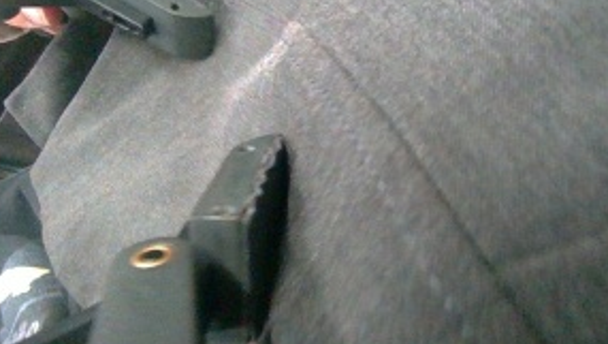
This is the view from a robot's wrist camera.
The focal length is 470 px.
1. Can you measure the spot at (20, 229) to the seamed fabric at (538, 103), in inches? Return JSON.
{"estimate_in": 11.1}
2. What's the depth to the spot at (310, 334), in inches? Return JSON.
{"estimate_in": 2.9}
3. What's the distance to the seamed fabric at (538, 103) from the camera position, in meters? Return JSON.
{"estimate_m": 0.063}
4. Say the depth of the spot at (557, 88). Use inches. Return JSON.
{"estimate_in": 2.5}
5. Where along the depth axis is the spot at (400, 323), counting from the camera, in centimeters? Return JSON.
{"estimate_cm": 6.8}
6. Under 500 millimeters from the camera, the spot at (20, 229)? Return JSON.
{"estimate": true}
